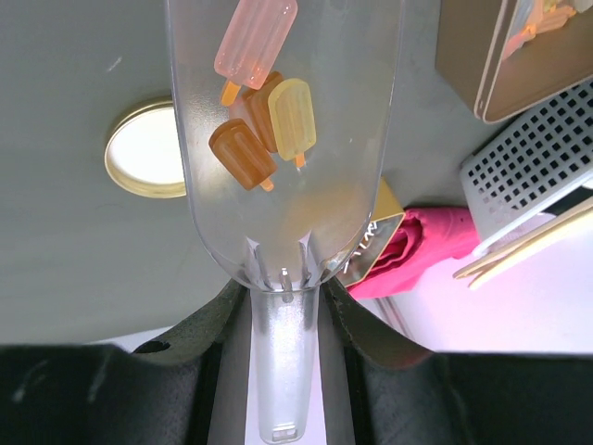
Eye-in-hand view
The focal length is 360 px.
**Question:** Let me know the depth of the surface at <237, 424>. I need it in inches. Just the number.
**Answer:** 3.8

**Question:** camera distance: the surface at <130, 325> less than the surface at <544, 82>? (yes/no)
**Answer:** No

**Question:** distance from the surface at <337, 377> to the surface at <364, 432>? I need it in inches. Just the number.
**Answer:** 0.7

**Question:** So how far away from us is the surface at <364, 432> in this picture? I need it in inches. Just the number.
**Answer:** 2.5

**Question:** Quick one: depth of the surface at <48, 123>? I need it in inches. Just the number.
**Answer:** 7.9

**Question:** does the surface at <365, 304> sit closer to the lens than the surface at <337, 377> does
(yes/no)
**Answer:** No

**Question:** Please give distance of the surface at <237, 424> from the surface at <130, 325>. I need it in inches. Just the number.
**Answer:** 17.8

